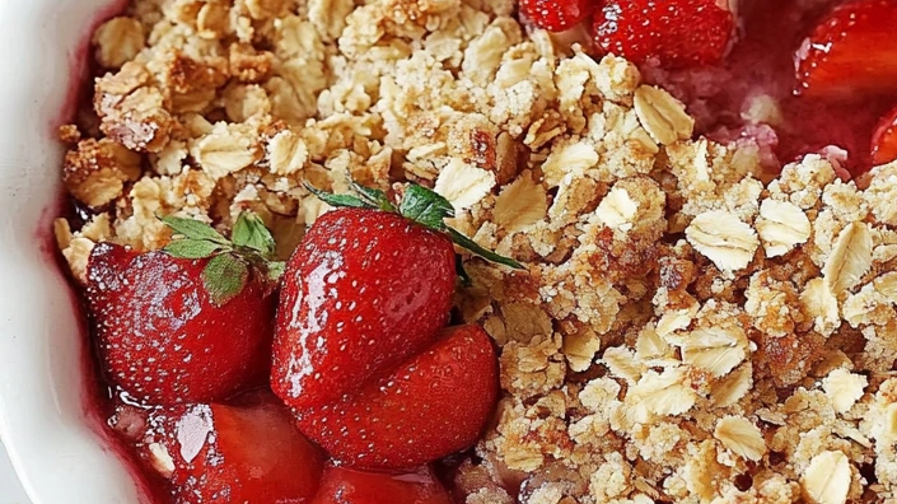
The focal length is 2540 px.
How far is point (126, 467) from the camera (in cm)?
42.5
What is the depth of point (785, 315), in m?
0.42
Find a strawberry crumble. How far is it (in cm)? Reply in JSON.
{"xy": [618, 208], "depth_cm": 42.0}
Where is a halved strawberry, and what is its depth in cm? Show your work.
Location: (414, 406)
Edge pixels: (325, 448), (496, 365)
Span in the image = sqrt((496 - 325)^2 + (448 - 365)^2) = 190 px
True span ≈ 3.1 cm
Depth = focal length * true span / span in the image = 2540 * 3.1 / 190 = 41.4 cm
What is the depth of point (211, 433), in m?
0.42
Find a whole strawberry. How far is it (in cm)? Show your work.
Location: (365, 293)
Edge pixels: (281, 397), (440, 197)
Span in the image = sqrt((440 - 281)^2 + (397 - 197)^2) = 256 px
True span ≈ 4.1 cm
Depth = focal length * true span / span in the image = 2540 * 4.1 / 256 = 40.7 cm
